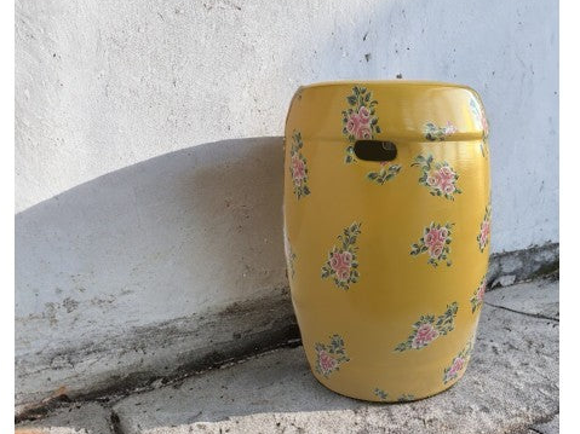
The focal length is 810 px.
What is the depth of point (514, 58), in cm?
167.5
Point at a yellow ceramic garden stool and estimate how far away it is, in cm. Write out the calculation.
Location: (386, 232)
Edges: (384, 82), (389, 399)
Span in the image = sqrt((389 - 384)^2 + (399 - 82)^2) = 317 px
True span ≈ 44.7 cm
Depth = focal length * true span / span in the image = 810 * 44.7 / 317 = 114.2 cm
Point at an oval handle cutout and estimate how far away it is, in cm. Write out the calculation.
Location: (375, 150)
Edges: (352, 149), (397, 151)
Span in the image = sqrt((397 - 352)^2 + (151 - 149)^2) = 45 px
True span ≈ 6.6 cm
Depth = focal length * true span / span in the image = 810 * 6.6 / 45 = 118.8 cm
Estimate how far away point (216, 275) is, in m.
1.31
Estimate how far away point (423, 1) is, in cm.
151.2
